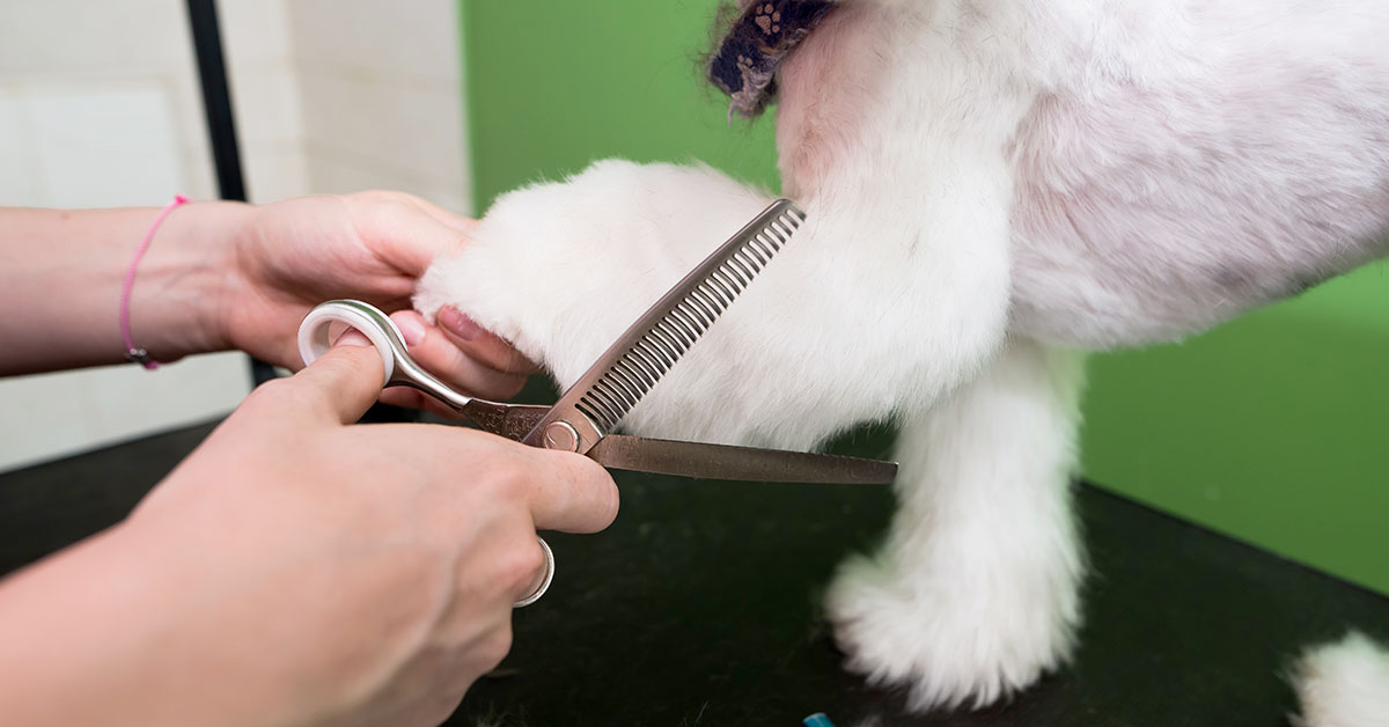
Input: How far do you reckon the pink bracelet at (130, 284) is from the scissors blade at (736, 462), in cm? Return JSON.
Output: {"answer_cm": 23.5}
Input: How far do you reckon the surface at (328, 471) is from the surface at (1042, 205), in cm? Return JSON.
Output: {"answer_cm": 18.5}
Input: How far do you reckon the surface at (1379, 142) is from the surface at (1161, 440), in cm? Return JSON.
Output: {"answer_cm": 25.5}
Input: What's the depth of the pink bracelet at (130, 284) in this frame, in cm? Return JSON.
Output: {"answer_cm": 38.5}
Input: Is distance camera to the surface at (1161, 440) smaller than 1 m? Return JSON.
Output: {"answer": true}
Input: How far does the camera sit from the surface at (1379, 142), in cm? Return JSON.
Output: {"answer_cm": 25.6}
